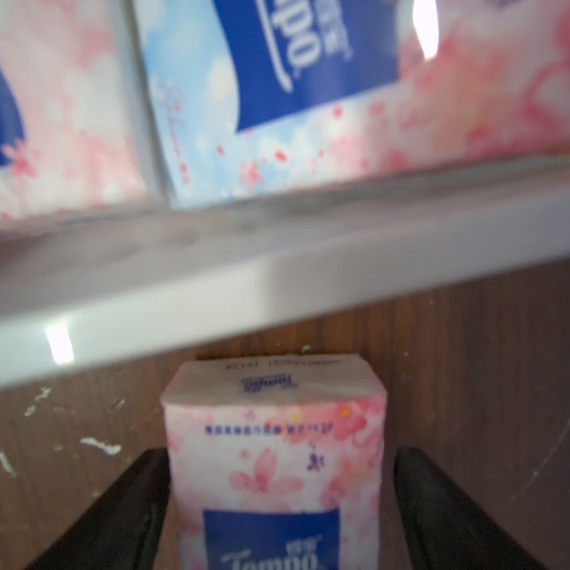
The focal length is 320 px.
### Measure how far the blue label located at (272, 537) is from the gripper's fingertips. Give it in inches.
around 0.8 inches

